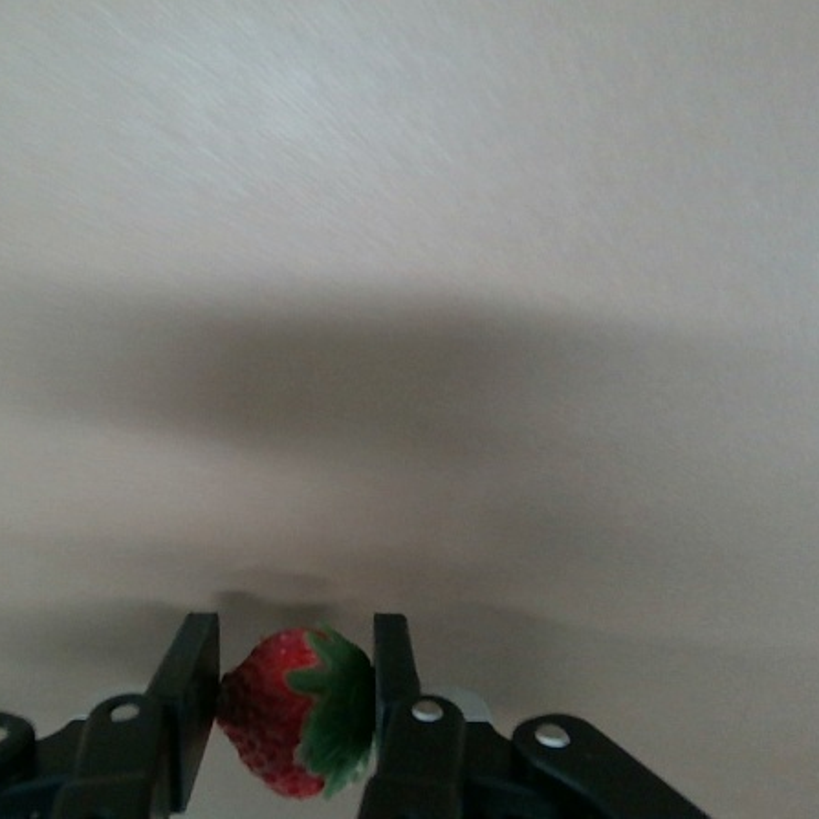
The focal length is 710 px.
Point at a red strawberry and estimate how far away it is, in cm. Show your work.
Pixel: (297, 704)
Edges: (248, 767), (365, 656)
Size in pixels = √((365 − 248)² + (767 − 656)²) = 161 px
Physical size ≈ 3.1 cm
Distance = focal length × physical size / size in pixels = 710 × 3.1 / 161 = 13.7 cm
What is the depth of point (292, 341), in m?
0.15
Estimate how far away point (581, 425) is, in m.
0.16
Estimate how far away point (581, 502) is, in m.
0.16
